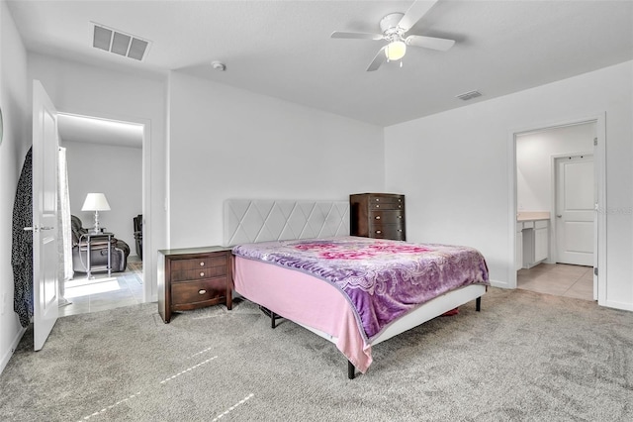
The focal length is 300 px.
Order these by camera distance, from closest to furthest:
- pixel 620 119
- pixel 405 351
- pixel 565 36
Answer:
pixel 405 351, pixel 565 36, pixel 620 119

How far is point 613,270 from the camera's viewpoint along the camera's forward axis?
3418mm

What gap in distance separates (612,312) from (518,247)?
170 cm

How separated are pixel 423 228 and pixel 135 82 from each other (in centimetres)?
481

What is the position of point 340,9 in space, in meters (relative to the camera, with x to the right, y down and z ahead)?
(0.19, -1.62, 2.40)

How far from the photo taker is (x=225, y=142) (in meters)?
3.93

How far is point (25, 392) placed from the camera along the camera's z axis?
1824 mm

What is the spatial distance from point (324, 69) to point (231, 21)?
1228 millimetres

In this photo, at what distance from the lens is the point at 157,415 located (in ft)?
5.32

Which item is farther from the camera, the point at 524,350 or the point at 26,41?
the point at 26,41

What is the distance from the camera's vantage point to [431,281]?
2498 mm

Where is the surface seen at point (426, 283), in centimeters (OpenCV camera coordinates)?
(90, 60, 245)

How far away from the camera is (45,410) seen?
167 centimetres

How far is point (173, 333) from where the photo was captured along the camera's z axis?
2.74 meters

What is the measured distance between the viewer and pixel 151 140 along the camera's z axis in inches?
147

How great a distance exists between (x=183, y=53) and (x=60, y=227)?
307 cm

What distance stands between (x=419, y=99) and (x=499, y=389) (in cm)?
379

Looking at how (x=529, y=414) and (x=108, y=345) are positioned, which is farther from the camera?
(x=108, y=345)

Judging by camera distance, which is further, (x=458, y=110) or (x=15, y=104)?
(x=458, y=110)

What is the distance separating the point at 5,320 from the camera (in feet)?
7.30

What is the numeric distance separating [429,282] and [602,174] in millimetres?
2793

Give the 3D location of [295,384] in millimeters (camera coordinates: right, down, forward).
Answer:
(-136, 1106, 1903)

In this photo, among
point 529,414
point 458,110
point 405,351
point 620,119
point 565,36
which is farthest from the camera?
point 458,110
